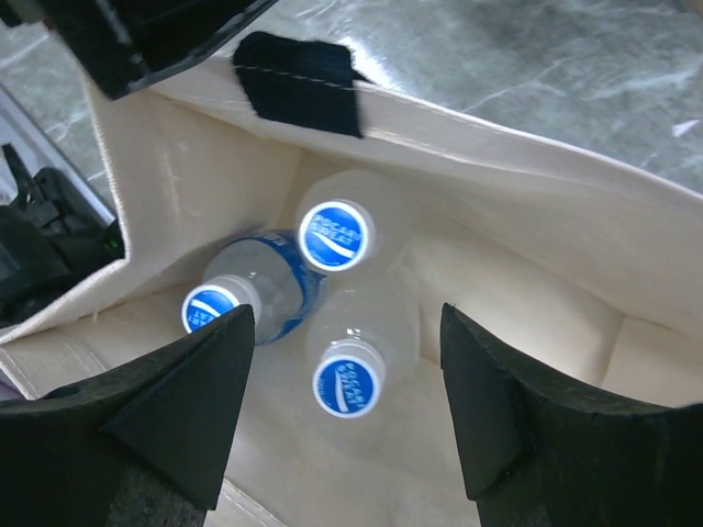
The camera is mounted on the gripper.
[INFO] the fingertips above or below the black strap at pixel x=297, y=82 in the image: below
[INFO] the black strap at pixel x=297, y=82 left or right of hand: left
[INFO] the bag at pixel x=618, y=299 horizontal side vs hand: right
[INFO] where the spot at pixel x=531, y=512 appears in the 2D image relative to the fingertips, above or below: below
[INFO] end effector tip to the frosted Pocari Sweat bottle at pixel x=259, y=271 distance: 3.4 inches
